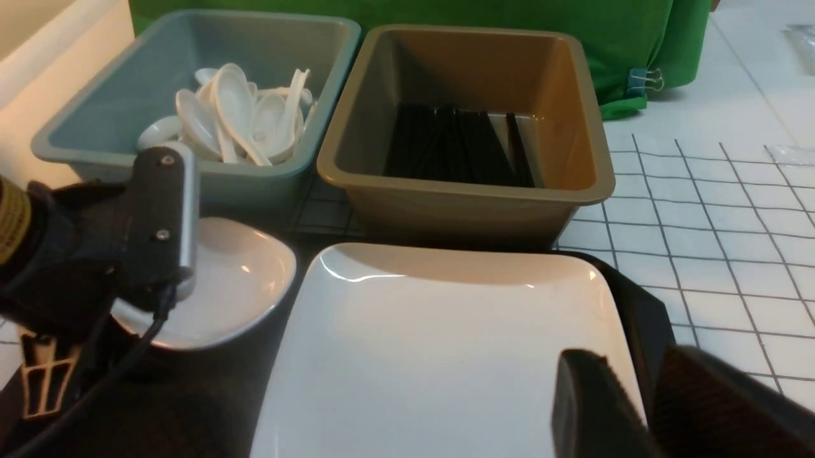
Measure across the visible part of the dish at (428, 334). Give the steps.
Real size ≈ 24.4 cm
Opposite edges: (279, 350), (628, 352)
Apparent size = √((628 - 279)² + (352 - 350)²) = 349 px
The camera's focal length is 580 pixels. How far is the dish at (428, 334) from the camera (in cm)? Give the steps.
Distance from the camera = focal length × real size / apparent size = 580 × 24.4 / 349 = 40.6 cm
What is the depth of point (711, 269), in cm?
49.7
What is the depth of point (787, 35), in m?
0.876
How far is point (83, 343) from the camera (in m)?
0.297
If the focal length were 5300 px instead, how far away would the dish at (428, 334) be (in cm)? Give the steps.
Distance from the camera = focal length × real size / apparent size = 5300 × 24.4 / 349 = 370.5 cm
